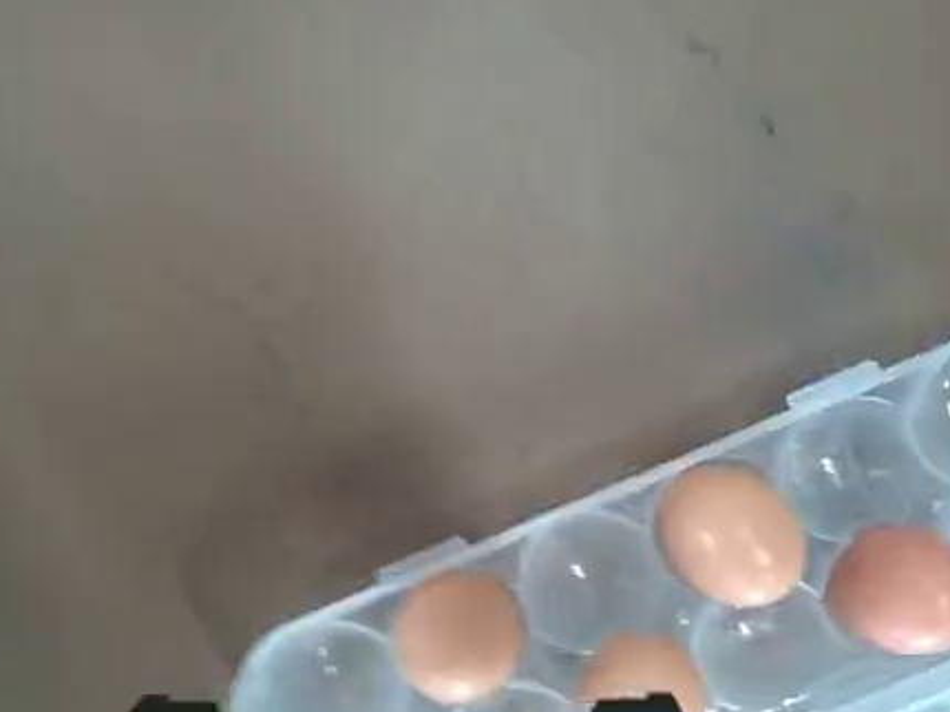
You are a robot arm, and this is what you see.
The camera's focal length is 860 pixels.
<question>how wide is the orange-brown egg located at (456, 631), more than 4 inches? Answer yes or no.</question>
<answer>No.</answer>
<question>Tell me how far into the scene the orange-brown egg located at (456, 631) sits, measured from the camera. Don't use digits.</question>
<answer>Eleven inches.</answer>
